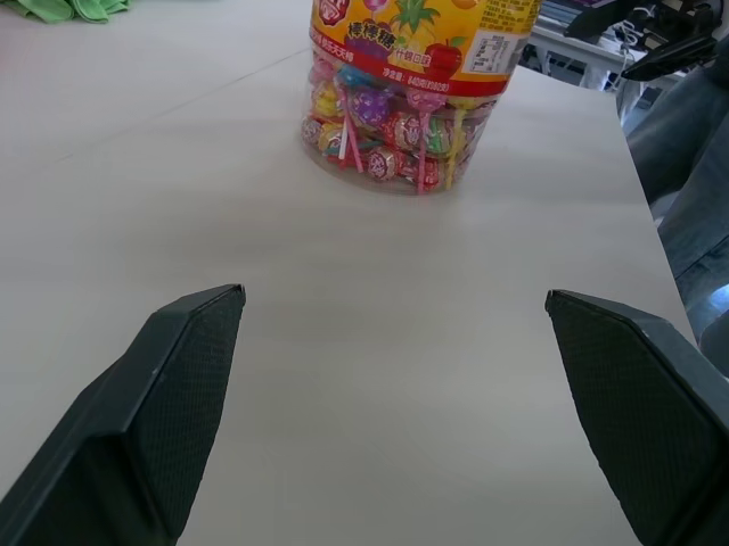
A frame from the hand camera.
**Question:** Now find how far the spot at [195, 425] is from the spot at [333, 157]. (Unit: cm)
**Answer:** 27.9 centimeters

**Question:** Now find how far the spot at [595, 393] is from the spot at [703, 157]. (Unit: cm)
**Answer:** 99.0 centimeters

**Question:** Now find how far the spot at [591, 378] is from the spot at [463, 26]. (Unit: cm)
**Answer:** 23.5 centimeters

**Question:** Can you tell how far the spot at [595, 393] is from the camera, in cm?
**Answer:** 8.2 centimeters

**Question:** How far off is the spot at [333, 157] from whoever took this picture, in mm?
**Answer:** 329 millimeters

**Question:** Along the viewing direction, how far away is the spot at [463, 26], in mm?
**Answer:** 254 millimeters

